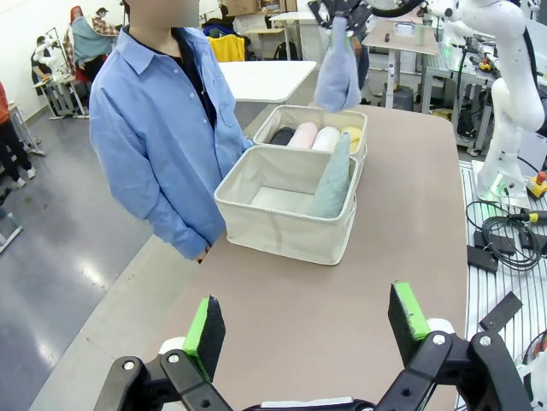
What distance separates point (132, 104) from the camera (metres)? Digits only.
0.543

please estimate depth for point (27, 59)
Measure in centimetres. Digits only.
347.2

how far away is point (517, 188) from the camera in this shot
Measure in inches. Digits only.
34.5

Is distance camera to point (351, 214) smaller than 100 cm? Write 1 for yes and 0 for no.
1

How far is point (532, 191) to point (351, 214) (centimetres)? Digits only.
83.4

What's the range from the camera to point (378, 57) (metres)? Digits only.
3.799

